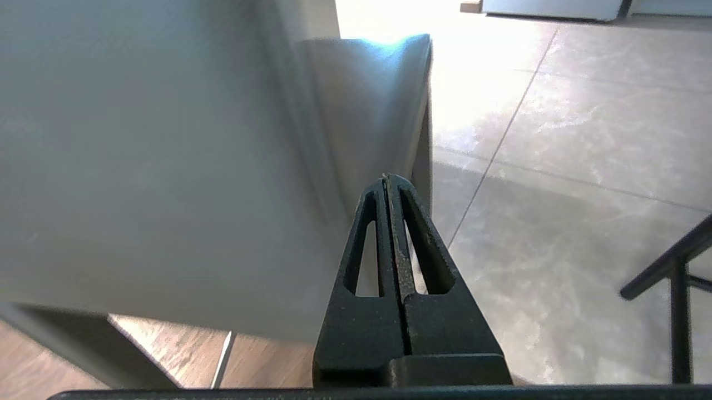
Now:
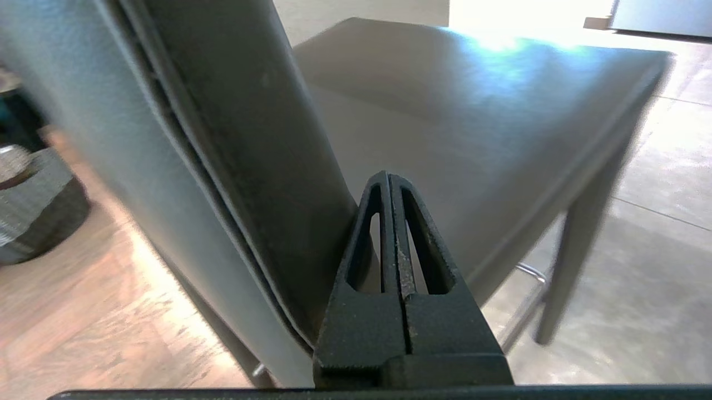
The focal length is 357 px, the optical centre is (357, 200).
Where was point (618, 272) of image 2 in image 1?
[508, 225]
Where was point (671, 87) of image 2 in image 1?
[532, 62]
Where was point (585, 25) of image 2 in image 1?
[461, 10]
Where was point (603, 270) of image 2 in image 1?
[497, 226]
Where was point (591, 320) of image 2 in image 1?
[492, 269]
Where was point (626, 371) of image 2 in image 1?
[520, 305]
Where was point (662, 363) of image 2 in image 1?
[545, 290]
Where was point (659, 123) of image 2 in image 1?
[527, 94]
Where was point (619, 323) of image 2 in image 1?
[512, 266]
